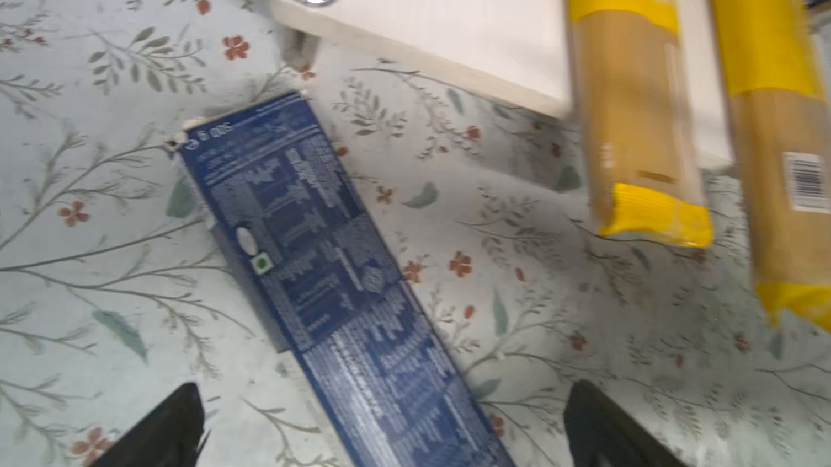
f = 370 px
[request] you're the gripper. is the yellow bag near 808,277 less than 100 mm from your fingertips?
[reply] no
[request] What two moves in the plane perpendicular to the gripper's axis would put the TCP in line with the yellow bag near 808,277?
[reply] right 270 mm, then down 62 mm
